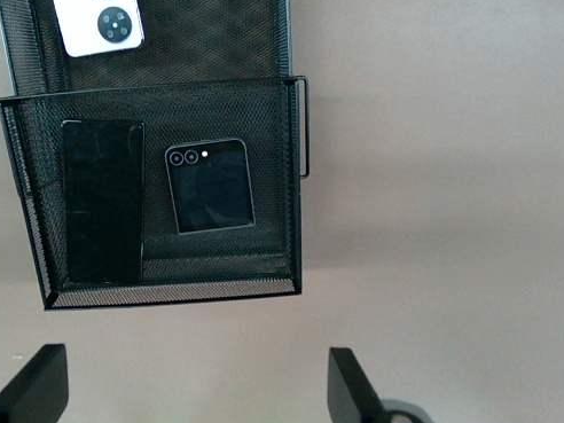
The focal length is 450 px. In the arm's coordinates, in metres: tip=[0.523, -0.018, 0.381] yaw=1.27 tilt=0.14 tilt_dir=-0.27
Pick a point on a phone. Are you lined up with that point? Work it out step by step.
Phone: pixel (102, 149)
Going straight down, the gripper lands at: (215, 179)
Gap right in the image ≈ -0.102 m
Gap up in the image ≈ 0.039 m
Image right, in the arm's axes = (cos(yaw), sin(yaw)) = (cos(1.27), sin(1.27)) = (0.296, 0.955)
Image up, in the arm's axes = (-sin(yaw), cos(yaw)) = (-0.955, 0.296)
Move = gap right × image right + gap up × image up = -0.102 × (0.296, 0.955) + 0.039 × (-0.955, 0.296) = (-0.067, -0.086) m
New position = tip + move = (0.523, -0.018) + (-0.067, -0.086) = (0.456, -0.104) m
Distance to move = √((-0.067)² + (-0.086)²) = 0.109 m
Lined up (within 0.02 m)? 0.109 ≥ 0.02, so no
